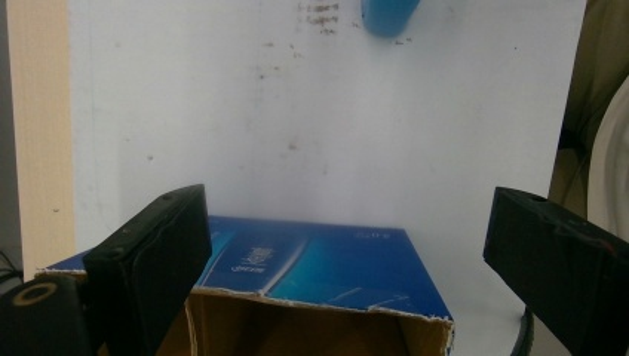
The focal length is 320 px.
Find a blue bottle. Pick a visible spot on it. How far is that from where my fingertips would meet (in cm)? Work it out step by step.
Where the fingertips would meet: pixel (342, 199), depth ≈ 11.4 cm
Blue bottle: pixel (379, 17), depth ≈ 28.8 cm
Ahead = object depth - fingertip depth = 28.8 - 11.4 = 17.4 cm
Right of the fingertips ≈ 4.8 cm
Down from the fingertips ≈ -15.3 cm
Straight-line distance = √(ahead² + right² + down²) = √(17.4² + 4.8² + (-15.3)²) = 23.7 cm
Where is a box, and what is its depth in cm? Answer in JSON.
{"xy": [310, 288], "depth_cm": 19.3}
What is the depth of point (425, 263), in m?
0.333
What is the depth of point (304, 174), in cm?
33.1
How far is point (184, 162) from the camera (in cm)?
34.1
